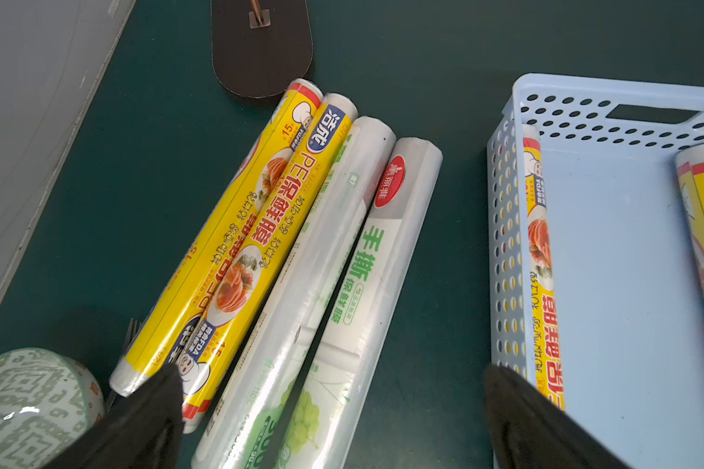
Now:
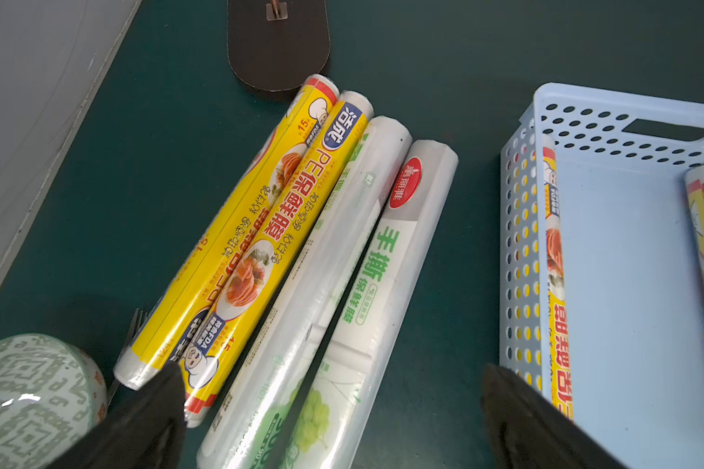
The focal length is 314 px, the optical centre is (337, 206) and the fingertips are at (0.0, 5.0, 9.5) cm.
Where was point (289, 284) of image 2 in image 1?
[277, 288]
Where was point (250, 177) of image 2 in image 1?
[237, 184]
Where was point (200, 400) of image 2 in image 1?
[194, 406]
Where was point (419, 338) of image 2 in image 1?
[410, 336]
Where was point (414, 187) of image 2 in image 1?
[398, 185]
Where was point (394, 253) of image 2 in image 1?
[379, 252]
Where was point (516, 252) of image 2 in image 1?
[502, 244]
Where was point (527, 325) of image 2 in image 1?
[513, 317]
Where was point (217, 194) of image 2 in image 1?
[206, 202]
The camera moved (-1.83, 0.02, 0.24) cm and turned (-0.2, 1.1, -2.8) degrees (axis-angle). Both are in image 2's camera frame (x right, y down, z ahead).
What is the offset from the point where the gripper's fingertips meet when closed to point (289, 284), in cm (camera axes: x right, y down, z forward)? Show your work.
Same point in image 1: (277, 288)
Lens distortion: small
Corrected for the turn = (277, 288) rotated by (0.2, -1.1, 2.8) degrees = (267, 284)
Parallax in x = 267 - 289 = -22 px
Pixels from centre = 267 - 337 = -70 px
Depth = (focal length * move right - pixels from centre * move ahead) / parallax = (314 * (-1.83) - (-70) * 0.24) / (-22) = (-574.62 - (-16.8)) / (-22) = -557.82 / (-22) = 25.4 cm
Right of the camera: about -3.8 cm
Down from the camera: about 5.9 cm
Offset = (right, down, depth) - fingertips = (-3.8, 5.9, 25.4) - (0.0, 5.0, 9.5) = (-3.8, 0.9, 15.9) cm
Would the fingertips close on that exact spot? no
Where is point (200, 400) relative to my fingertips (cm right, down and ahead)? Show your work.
Same point in image 1: (194, 406)
Lens distortion: small
Corrected for the turn = (194, 406) rotated by (0.2, -1.1, 2.8) degrees = (177, 399)
Parallax in x = 177 - 200 = -23 px
Pixels from centre = 177 - 337 = -160 px
Depth = (focal length * move right - pixels from centre * move ahead) / parallax = (314 * (-1.83) - (-160) * 0.24) / (-23) = (-574.62 - (-38.4)) / (-23) = -536.22 / (-23) = 23.3 cm
Right of the camera: about -10.1 cm
Down from the camera: about 13.5 cm
Offset = (right, down, depth) - fingertips = (-10.1, 13.5, 23.3) - (0.0, 5.0, 9.5) = (-10.1, 8.5, 13.8) cm
Would the fingertips close on that exact spot? no
